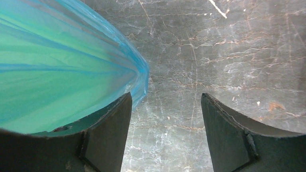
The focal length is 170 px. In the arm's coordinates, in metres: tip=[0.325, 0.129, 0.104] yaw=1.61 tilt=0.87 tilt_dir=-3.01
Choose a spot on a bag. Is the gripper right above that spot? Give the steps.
Bag: at (60, 61)
Spot straight below the gripper: (174, 87)
Gap right in the image ≈ -0.163 m
Gap up in the image ≈ 0.038 m
Image right, in the arm's axes = (cos(yaw), sin(yaw)) = (cos(1.61), sin(1.61)) = (-0.039, 0.999)
Image up, in the arm's axes = (-sin(yaw), cos(yaw)) = (-0.999, -0.039)
Move = gap right × image right + gap up × image up = -0.163 × (-0.039, 0.999) + 0.038 × (-0.999, -0.039) = (-0.032, -0.164) m
Target = tip + move = (0.325, 0.129) + (-0.032, -0.164) = (0.293, -0.035) m
Length of the move = √((-0.032)² + (-0.164)²) = 0.167 m
Lined up (within 0.02 m)? 0.167 ≥ 0.02, so no
